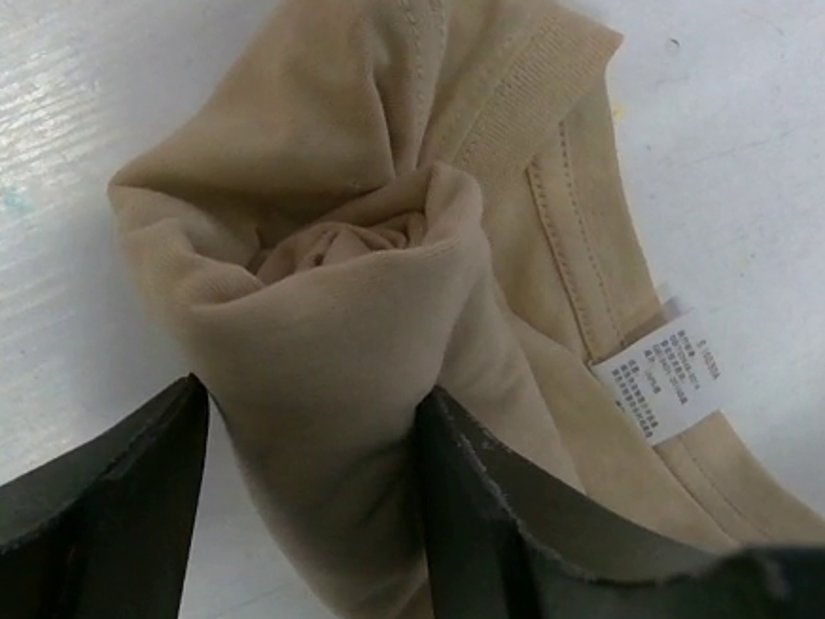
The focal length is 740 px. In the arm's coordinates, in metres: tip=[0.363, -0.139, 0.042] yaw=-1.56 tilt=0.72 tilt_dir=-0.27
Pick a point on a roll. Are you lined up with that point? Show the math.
Roll: pixel (362, 326)
Spot straight below the gripper: (310, 399)
Offset right in the image ≈ 0.006 m
Offset up in the image ≈ 0.019 m
Image right, in the arm's axes = (cos(yaw), sin(yaw)) = (cos(-1.56), sin(-1.56)) = (0.011, -1.000)
Image up, in the arm's axes = (-sin(yaw), cos(yaw)) = (1.000, 0.011)
Move = offset right × image right + offset up × image up = 0.006 × (0.011, -1.000) + 0.019 × (1.000, 0.011) = (0.019, -0.006) m
Target = tip + move = (0.363, -0.139) + (0.019, -0.006) = (0.382, -0.145) m
Length of the move = √(0.019² + (-0.006)²) = 0.01992 m
Lined up (within 0.02 m)? 0.01992 < 0.02, so yes
